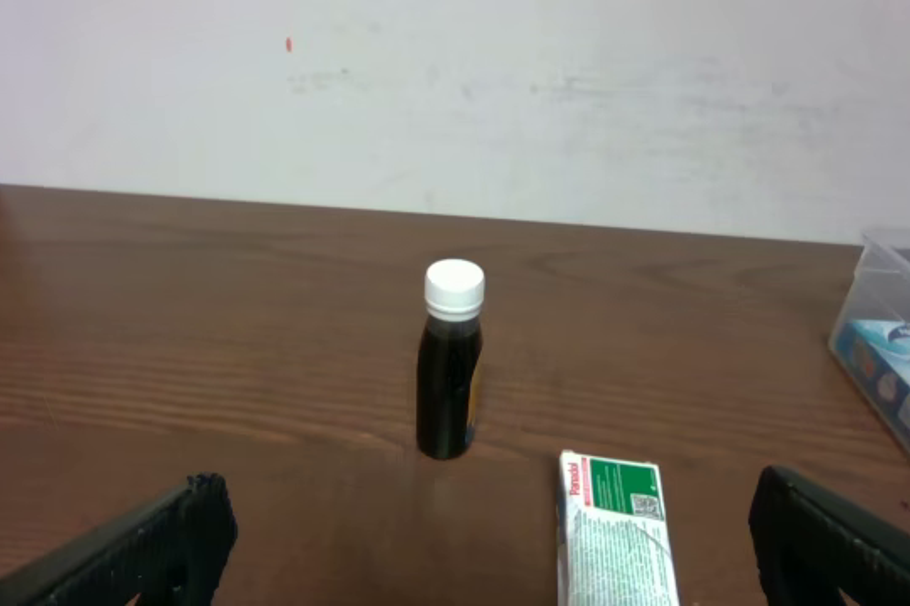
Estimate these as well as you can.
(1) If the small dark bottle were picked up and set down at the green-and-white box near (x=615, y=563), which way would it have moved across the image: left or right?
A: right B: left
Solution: A: right
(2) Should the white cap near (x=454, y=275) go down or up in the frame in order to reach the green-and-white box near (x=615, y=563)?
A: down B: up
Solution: A: down
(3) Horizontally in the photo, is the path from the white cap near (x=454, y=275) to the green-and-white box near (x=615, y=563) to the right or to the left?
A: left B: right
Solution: B: right
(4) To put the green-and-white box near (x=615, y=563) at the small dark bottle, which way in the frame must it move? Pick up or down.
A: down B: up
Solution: B: up
